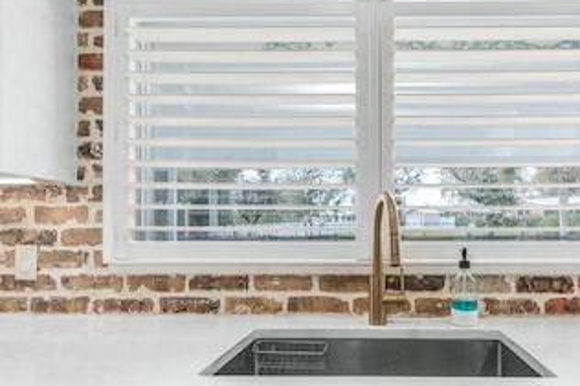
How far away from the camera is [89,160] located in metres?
2.23

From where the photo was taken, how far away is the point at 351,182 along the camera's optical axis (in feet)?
6.95

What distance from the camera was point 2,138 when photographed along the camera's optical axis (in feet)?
6.07

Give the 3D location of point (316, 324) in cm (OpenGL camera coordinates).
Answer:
(8, -40, -197)

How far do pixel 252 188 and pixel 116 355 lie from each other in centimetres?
74

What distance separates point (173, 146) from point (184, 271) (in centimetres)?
40

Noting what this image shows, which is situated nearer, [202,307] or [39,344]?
[39,344]

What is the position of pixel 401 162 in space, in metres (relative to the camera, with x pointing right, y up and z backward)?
(0.36, 0.10, -2.08)

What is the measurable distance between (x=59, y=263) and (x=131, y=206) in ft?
0.97

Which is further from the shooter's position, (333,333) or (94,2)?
(94,2)

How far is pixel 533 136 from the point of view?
2035 mm

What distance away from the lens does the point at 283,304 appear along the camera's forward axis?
2.13m

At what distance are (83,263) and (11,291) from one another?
251 mm

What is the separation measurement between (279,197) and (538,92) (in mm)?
903

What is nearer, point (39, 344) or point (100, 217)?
point (39, 344)

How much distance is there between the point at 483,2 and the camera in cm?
206

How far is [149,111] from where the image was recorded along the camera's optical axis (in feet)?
7.48

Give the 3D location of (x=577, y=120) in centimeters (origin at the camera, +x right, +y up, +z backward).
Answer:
(90, 23, -197)

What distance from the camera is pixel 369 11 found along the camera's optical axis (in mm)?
2114

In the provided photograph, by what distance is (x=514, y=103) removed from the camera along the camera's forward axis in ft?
6.69

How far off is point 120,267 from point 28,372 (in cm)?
77
